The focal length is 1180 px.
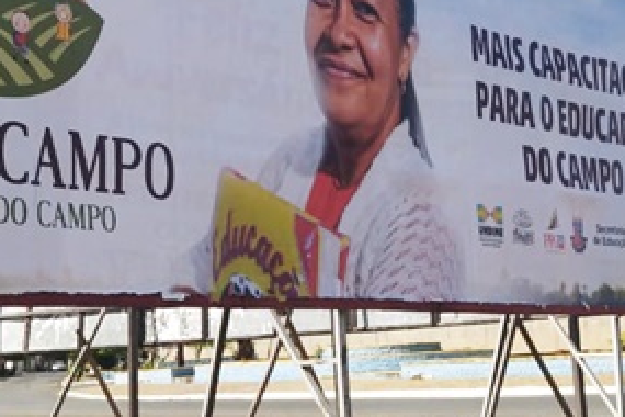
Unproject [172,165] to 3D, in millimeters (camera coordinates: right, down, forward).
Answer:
(-1240, -378, 10360)

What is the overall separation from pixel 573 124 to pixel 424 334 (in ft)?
171

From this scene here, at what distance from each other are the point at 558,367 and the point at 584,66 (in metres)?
25.0

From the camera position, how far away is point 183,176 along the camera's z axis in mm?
10450

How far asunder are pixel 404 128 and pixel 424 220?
1025 millimetres

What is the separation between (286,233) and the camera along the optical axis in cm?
1139

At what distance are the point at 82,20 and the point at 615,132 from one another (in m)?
8.50

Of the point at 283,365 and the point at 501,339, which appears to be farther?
the point at 283,365

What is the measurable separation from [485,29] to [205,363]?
50684 millimetres

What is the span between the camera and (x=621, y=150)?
15.9 meters

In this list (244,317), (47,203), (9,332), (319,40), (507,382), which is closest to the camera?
(47,203)

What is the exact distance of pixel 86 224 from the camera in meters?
9.56

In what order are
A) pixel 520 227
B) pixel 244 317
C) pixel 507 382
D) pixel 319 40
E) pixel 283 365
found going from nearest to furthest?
pixel 319 40, pixel 520 227, pixel 244 317, pixel 507 382, pixel 283 365

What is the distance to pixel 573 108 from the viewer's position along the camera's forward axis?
15192mm

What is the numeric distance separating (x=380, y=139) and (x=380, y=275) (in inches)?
56.9

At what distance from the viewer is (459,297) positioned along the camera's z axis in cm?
1332

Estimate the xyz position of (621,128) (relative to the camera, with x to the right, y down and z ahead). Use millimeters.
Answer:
(4047, -1061, 15957)

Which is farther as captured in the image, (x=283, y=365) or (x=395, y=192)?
(x=283, y=365)

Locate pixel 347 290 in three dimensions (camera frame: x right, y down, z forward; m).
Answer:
(0.34, 0.82, 11.96)

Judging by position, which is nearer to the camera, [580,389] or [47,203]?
[47,203]

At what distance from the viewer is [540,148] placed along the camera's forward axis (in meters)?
14.6

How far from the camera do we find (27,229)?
29.8 feet

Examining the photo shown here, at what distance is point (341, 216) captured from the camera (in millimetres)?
12013
